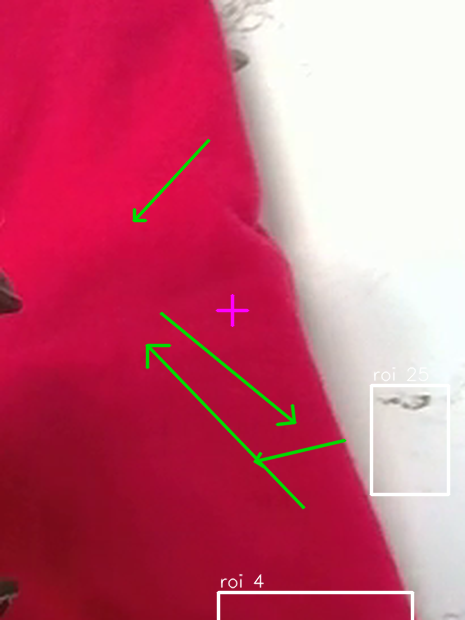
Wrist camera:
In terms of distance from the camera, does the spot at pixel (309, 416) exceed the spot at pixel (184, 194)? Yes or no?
No.
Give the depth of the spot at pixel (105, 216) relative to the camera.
19.3 cm.
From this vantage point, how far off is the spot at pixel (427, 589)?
16.3 cm.
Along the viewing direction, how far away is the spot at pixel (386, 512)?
17.0 cm.
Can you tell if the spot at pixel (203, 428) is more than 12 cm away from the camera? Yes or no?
Yes.
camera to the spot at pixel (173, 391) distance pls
17.0 cm.
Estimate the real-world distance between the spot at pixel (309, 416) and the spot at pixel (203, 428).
2.0 cm.
